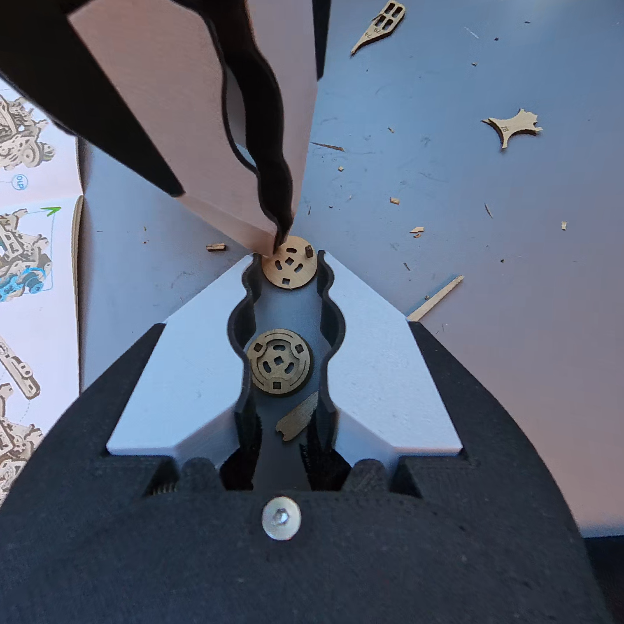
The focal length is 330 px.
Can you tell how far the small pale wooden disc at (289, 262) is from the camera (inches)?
Roughly 6.0 in.
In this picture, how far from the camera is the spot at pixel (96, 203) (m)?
The spot at pixel (96, 203) sits about 0.156 m away.
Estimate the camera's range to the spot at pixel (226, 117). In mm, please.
Somewhere near 81 mm.
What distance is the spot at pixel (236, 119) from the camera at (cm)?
Roughly 11.3 cm.
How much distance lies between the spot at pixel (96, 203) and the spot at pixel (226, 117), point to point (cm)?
11.4 cm or so.
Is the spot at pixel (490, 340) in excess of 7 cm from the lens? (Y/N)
Y
